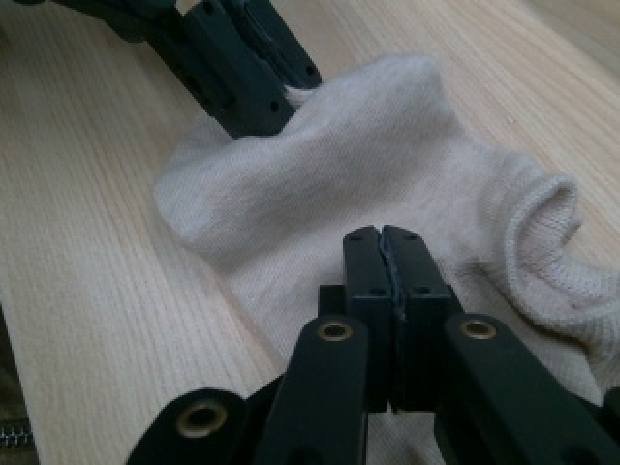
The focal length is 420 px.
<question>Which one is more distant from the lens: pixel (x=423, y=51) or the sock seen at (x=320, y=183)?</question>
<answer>Pixel (x=423, y=51) lies farther out.</answer>
